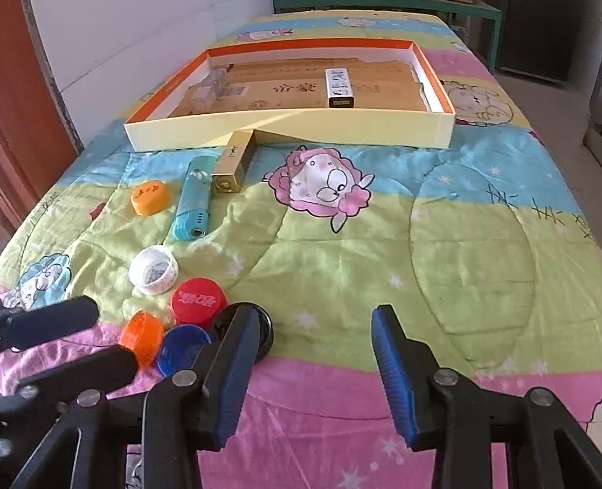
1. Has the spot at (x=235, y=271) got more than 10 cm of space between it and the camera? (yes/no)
Yes
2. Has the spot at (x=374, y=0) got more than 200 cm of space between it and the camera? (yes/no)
No
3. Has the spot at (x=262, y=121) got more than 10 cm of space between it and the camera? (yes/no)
Yes
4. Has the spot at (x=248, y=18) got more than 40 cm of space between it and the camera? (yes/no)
Yes
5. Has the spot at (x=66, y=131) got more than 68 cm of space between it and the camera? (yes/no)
No
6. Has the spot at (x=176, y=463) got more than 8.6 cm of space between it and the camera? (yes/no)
No
